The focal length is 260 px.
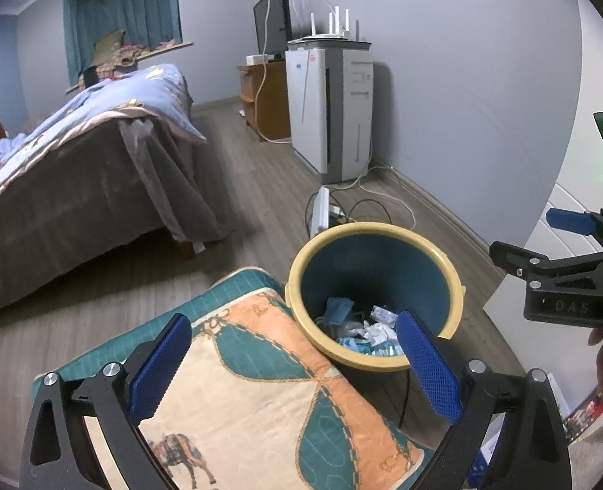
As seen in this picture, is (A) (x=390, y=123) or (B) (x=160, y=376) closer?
(B) (x=160, y=376)

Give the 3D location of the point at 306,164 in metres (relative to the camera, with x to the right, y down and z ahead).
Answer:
(0.023, -0.377, 1.156)

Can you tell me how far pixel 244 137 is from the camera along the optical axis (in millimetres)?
1577

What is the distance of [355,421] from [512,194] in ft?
2.208

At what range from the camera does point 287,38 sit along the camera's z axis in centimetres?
100.4

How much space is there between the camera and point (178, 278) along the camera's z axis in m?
0.706

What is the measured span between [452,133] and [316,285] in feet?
2.113

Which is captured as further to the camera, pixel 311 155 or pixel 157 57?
pixel 157 57

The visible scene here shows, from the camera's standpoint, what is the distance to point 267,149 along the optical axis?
4.529ft

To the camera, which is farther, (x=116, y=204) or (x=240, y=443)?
(x=116, y=204)

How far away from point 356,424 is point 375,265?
30.4 centimetres

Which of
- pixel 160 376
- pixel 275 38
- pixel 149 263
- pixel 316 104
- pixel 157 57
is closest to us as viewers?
pixel 160 376

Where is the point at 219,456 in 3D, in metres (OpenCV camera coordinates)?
(-0.090, 0.241, 0.204)

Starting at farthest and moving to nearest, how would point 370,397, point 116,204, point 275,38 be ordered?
point 275,38 → point 116,204 → point 370,397

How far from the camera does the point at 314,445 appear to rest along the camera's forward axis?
212 mm

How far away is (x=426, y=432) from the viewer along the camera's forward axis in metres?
0.369

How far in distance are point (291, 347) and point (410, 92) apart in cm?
88.7

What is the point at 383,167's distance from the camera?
101.9 centimetres

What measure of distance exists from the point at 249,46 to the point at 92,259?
109.05 inches

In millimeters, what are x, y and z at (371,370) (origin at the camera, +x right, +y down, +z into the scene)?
(80, 142, 259)

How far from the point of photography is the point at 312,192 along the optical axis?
100.7 centimetres

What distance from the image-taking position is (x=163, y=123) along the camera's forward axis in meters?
0.536

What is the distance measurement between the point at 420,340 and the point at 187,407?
29.5 centimetres
